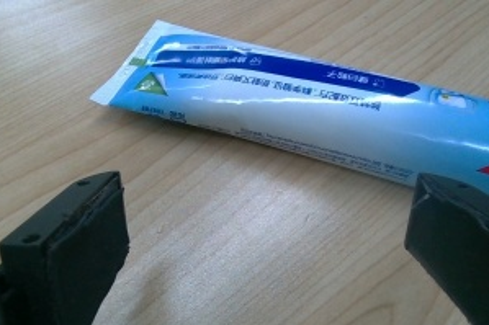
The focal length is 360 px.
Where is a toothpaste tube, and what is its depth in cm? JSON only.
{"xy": [386, 126], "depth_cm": 12.4}
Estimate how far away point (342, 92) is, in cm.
12.8
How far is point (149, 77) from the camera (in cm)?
15.0
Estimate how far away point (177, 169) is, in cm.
14.6
